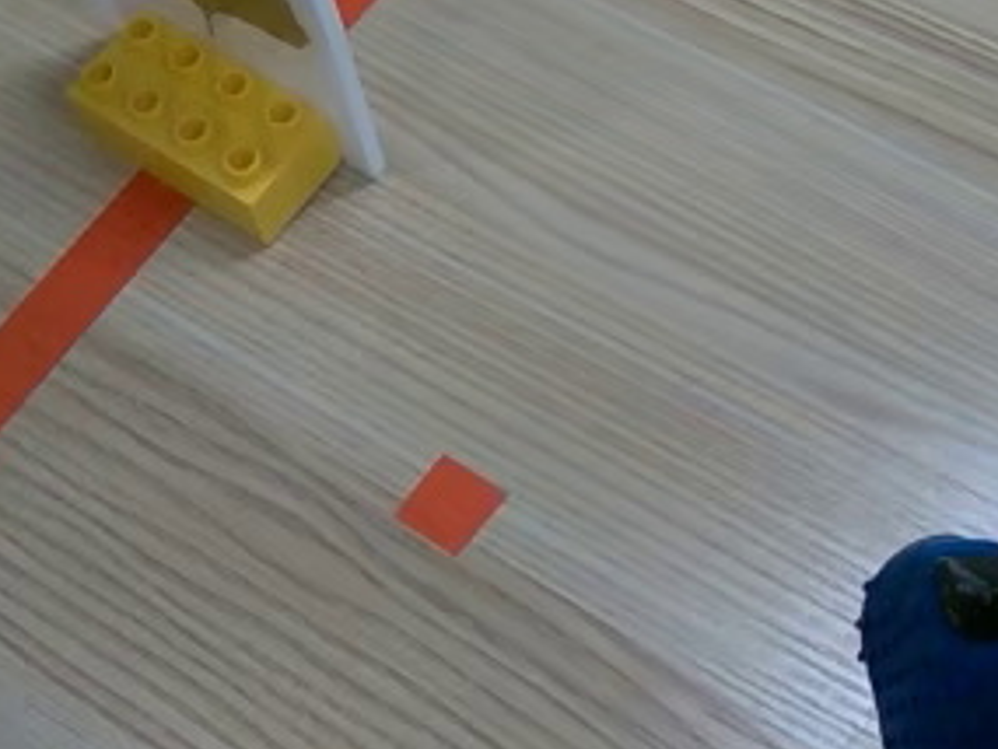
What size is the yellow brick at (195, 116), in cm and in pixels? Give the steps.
Real size ≈ 6.6 cm
Opposite edges: (98, 56), (312, 189)
Size in pixels = √((312 − 98)² + (189 − 56)²) = 252 px
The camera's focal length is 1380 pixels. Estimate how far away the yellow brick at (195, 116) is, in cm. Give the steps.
Distance = focal length × real size / size in pixels = 1380 × 6.6 / 252 = 36.1 cm
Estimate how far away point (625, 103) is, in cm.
37.7
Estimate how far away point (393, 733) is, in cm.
31.1
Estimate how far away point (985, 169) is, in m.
0.36
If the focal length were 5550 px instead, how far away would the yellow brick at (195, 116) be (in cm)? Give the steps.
Distance = focal length × real size / size in pixels = 5550 × 6.6 / 252 = 145.4 cm
